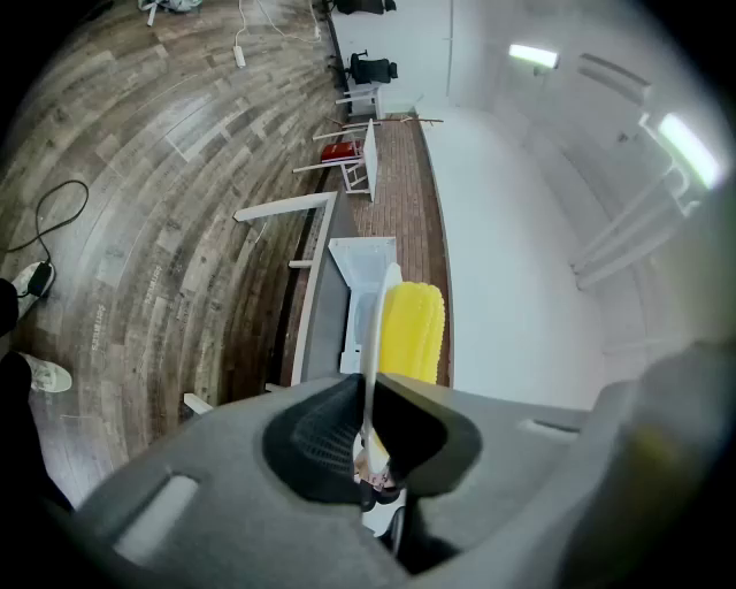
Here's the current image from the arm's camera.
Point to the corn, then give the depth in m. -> (412, 331), 0.132 m
